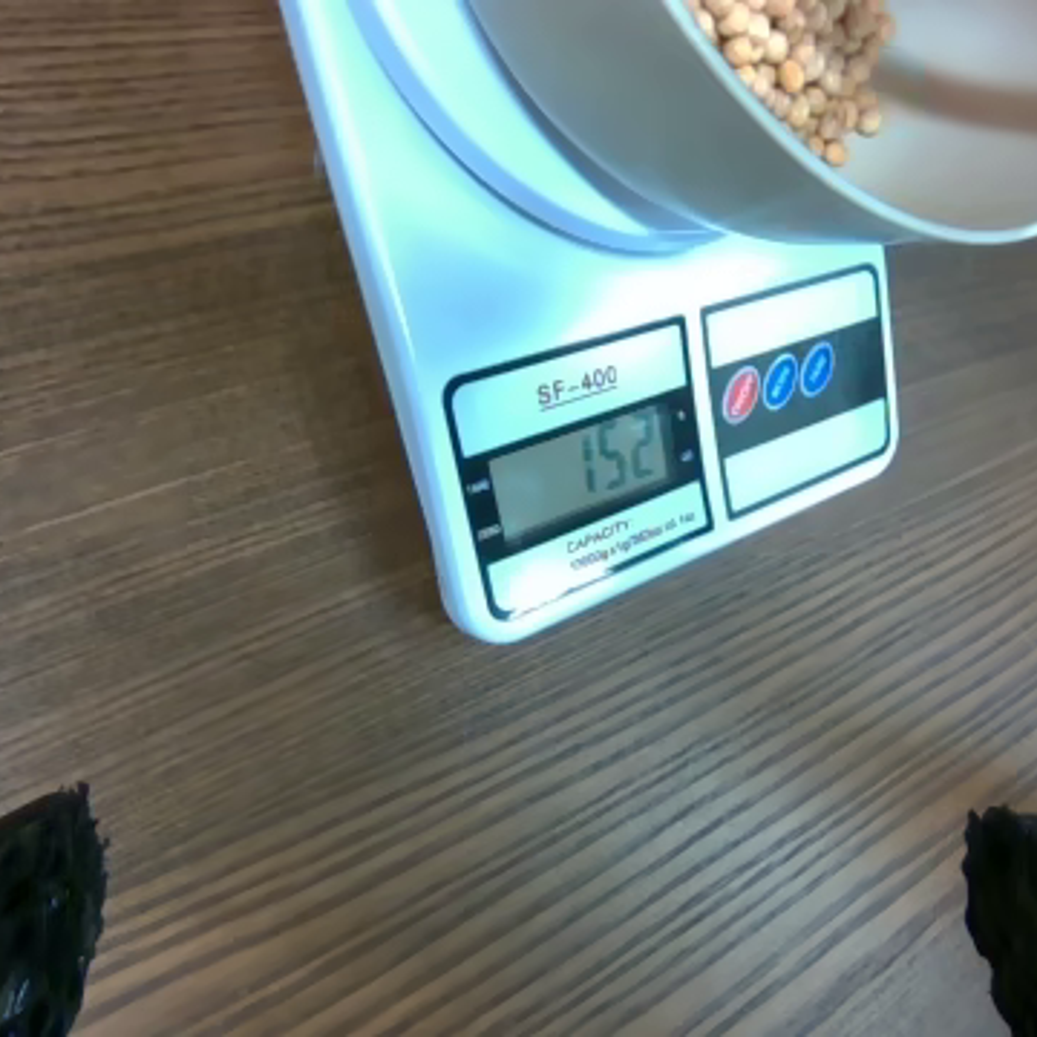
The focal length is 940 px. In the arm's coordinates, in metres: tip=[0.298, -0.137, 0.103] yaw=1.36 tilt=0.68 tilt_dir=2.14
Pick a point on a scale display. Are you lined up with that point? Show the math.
Scale display: pixel (586, 470)
Spot straight below the gripper: (274, 677)
Offset right in the image ≈ 0.065 m
Offset up in the image ≈ 0.046 m
Image right, in the arm's axes = (cos(yaw), sin(yaw)) = (cos(1.36), sin(1.36)) = (0.209, 0.978)
Image up, in the arm's axes = (-sin(yaw), cos(yaw)) = (-0.978, 0.209)
Move = offset right × image right + offset up × image up = 0.065 × (0.209, 0.978) + 0.046 × (-0.978, 0.209) = (-0.031, 0.073) m
Target = tip + move = (0.298, -0.137) + (-0.031, 0.073) = (0.267, -0.064) m
Length of the move = √((-0.031)² + 0.073²) = 0.079 m
Lined up (within 0.02 m)? 0.079 ≥ 0.02, so no
